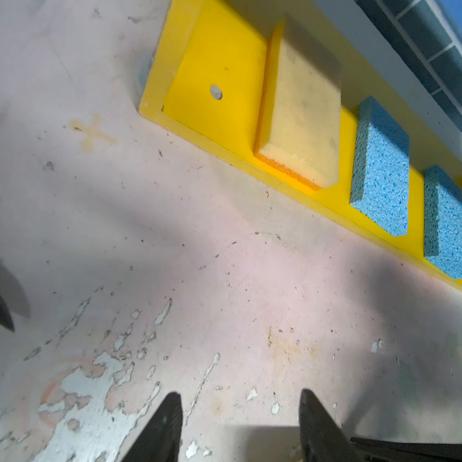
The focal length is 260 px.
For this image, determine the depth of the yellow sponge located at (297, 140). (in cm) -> about 18.7 cm
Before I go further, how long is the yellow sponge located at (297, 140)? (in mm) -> about 116 mm
